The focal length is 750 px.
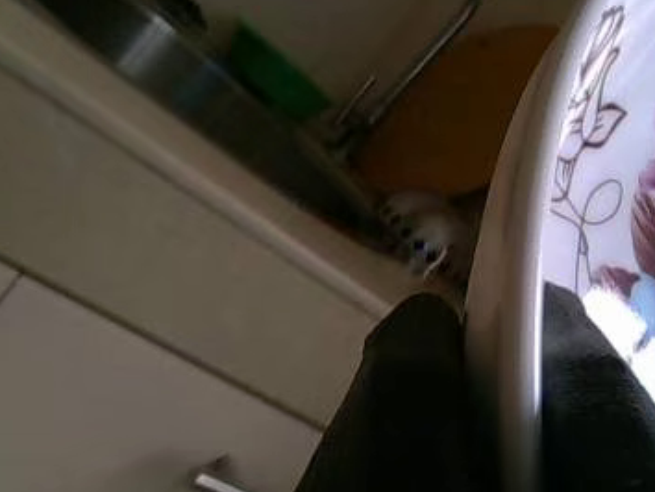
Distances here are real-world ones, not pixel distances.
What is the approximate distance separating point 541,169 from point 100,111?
0.279 m

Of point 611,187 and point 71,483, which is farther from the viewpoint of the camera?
point 71,483

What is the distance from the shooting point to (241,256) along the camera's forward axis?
0.375 meters

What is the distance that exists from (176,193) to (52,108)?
0.062m

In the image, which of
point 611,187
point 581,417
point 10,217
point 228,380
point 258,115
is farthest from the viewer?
point 258,115

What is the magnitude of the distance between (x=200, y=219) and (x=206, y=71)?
0.500 meters

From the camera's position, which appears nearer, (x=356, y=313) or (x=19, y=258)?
(x=19, y=258)

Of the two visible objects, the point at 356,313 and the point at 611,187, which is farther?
the point at 356,313

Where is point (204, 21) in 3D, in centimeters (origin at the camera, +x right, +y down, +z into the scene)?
(-13.5, -25.2, 86.9)

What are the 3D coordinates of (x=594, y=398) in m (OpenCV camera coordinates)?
(0.023, 0.013, 0.063)

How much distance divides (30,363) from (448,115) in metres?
0.606

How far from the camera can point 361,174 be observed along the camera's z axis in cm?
88.7

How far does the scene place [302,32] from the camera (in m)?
0.934

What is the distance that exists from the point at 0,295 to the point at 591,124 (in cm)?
29.8

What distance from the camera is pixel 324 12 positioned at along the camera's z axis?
0.930 meters

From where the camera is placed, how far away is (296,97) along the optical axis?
0.845m

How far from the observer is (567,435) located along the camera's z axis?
0.202 feet

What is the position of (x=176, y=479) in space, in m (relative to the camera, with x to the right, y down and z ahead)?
(-0.082, 0.129, 0.420)

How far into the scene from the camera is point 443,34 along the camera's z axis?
88.7cm

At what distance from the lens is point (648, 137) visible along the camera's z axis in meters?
0.136

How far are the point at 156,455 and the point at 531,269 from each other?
37.2 centimetres

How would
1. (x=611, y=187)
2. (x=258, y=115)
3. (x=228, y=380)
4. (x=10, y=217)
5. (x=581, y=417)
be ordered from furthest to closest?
(x=258, y=115), (x=228, y=380), (x=10, y=217), (x=611, y=187), (x=581, y=417)

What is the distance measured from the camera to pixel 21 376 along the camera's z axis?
14.62 inches
